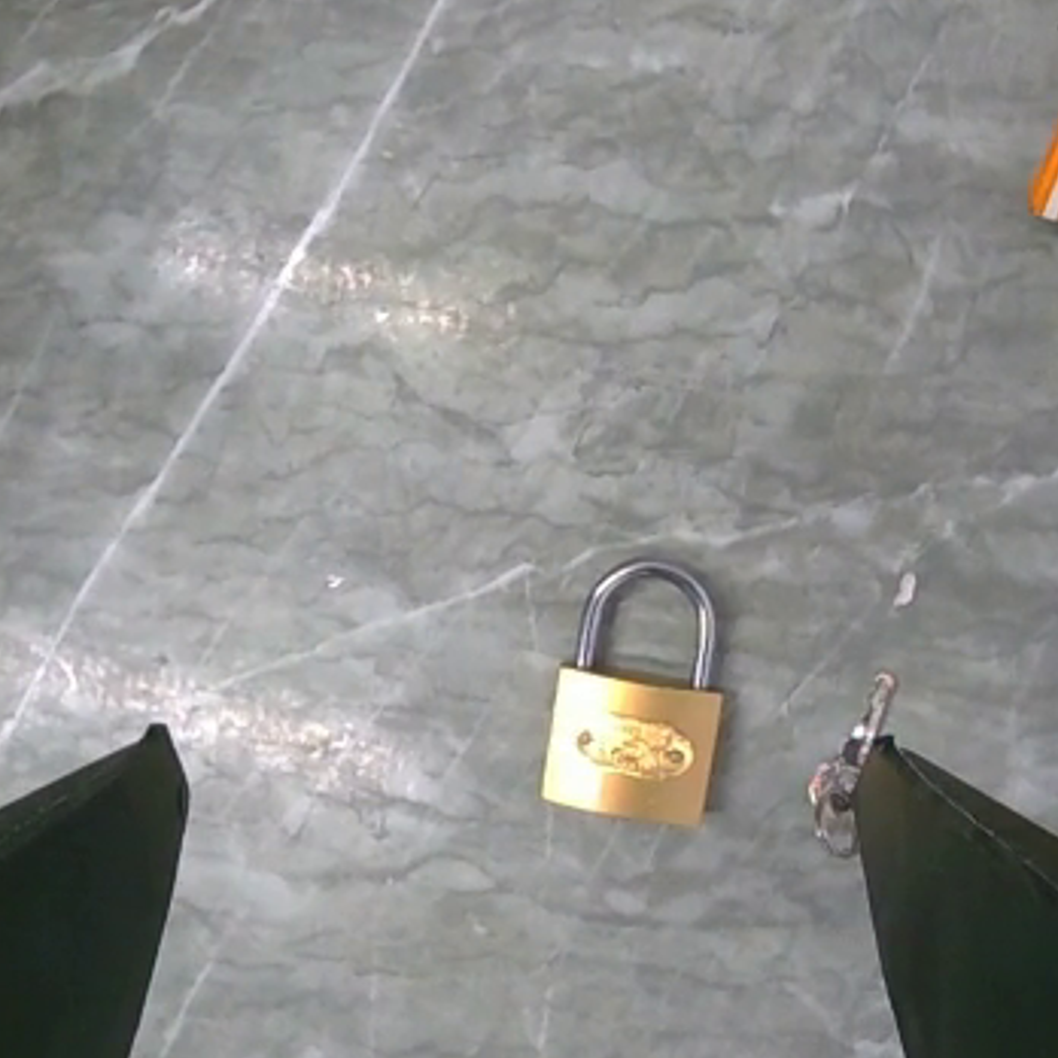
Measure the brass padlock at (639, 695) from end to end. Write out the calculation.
Physical size ≈ 5.7 cm
Edge pixels: (622, 817), (658, 561)
Apparent size = √((658 - 622)² + (817 - 561)²) = 259 px
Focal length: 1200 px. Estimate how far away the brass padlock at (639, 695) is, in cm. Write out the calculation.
Distance from the camera = focal length × physical size / apparent size = 1200 × 5.7 / 259 = 26.4 cm
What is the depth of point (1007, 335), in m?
0.251
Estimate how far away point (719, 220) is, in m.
0.257
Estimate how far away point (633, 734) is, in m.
0.263
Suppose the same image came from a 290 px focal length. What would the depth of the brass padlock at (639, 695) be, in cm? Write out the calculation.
Distance from the camera = focal length × physical size / apparent size = 290 × 5.7 / 259 = 6.4 cm
